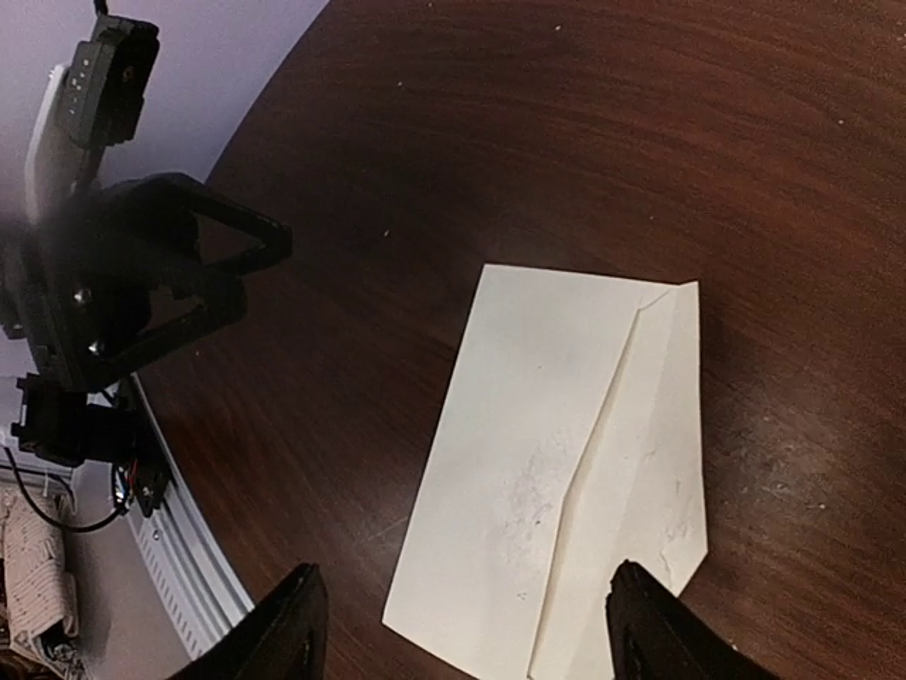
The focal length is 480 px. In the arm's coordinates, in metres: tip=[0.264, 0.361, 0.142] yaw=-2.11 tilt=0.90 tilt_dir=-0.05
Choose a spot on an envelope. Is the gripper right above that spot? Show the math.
Envelope: at (564, 468)
Going straight down, the gripper lands at: (616, 538)
Gap right in the image ≈ -0.024 m
Gap up in the image ≈ 0.036 m
Image right, in the arm's axes = (cos(yaw), sin(yaw)) = (cos(-2.11), sin(-2.11)) = (-0.513, -0.858)
Image up, in the arm's axes = (-sin(yaw), cos(yaw)) = (0.858, -0.513)
Move = gap right × image right + gap up × image up = -0.024 × (-0.513, -0.858) + 0.036 × (0.858, -0.513) = (0.043, 0.002) m
Target = tip + move = (0.264, 0.361) + (0.043, 0.002) = (0.307, 0.363) m
Distance to move = √(0.043² + 0.002²) = 0.043 m
Lined up (within 0.02 m)? 0.043 ≥ 0.02, so no
